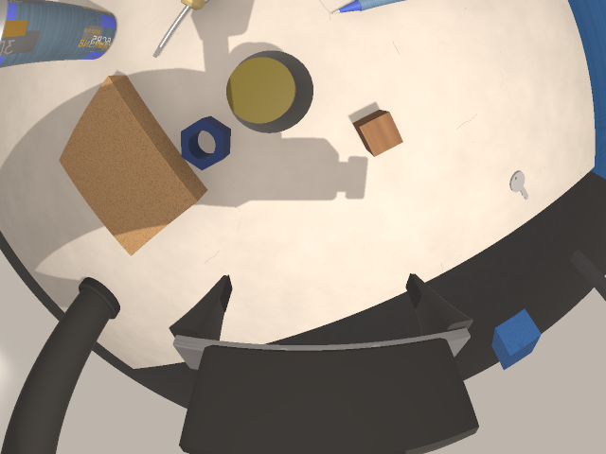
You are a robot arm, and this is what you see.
Input: the depth at the bottle seen at <270, 92>? [cm] Digits only.
Output: 9
Input: the depth at the key seen at <518, 183>? [cm] Digits only.
Output: 20
Input: the depth at the surface at <215, 9>? [cm] Digits only.
Output: 13
